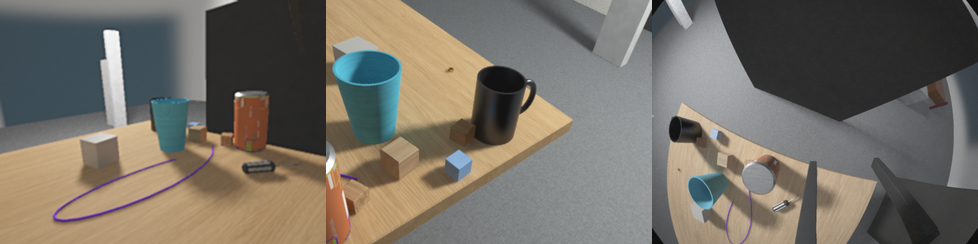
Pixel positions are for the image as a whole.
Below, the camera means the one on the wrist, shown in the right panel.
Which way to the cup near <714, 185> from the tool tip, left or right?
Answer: left
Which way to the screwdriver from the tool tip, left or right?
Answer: left
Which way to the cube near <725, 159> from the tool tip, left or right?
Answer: left
